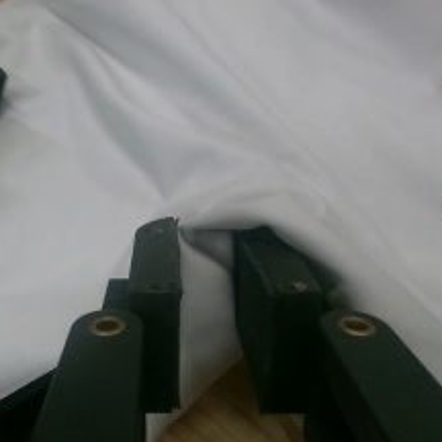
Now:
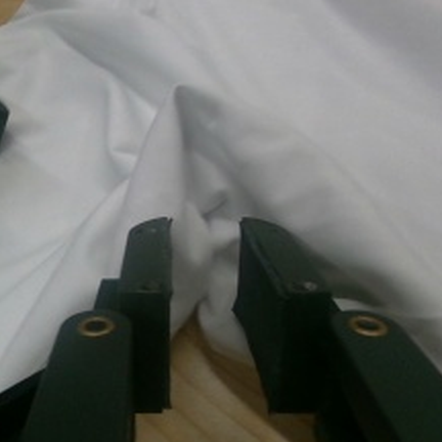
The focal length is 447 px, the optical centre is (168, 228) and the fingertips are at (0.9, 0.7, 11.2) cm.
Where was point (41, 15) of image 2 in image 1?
out of view
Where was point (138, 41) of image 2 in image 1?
[125, 13]
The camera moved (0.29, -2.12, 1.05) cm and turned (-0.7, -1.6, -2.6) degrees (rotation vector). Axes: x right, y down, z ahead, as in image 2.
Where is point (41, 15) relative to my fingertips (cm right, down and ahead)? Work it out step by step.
In image 1: out of view, so can't triangulate
Depth ≈ 21.8 cm
Right of the camera ≈ -6.3 cm
Down from the camera ≈ -10.5 cm
From the fingertips = (right, down, depth) - fingertips = (-6.3, -10.5, 21.8) - (0.9, 0.7, 11.2) = (-7.2, -11.2, 10.6) cm
Would closing now pinch that exact spot? no
